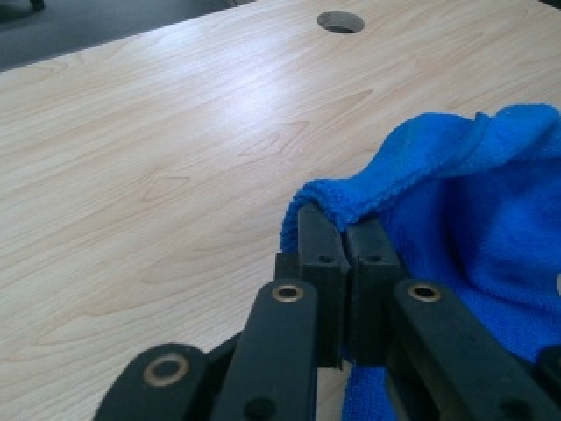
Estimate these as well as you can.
How far into the scene is point <160, 320>, counting from the camera in cm? Return JSON.
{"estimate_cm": 18.9}
How far into the scene is point <318, 158>, counting from the camera in cm? Return JSON.
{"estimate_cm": 26.3}
How far into the scene is point <39, 72>, counting from the camera in cm? Return JSON.
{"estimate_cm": 31.3}
How far into the scene is point <262, 402>, counting from the camera in cm? Return JSON.
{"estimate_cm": 4.9}
How far into the scene is point <137, 148>, counting from the camera in cm? Return JSON.
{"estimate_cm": 26.3}
How far into the scene is point <344, 42>, counting from the camera in cm? Return JSON.
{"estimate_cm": 36.4}
Estimate the real-world distance between point <137, 148> and point <160, 320>. Report lengths in cm. Return JSON.
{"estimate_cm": 12.7}
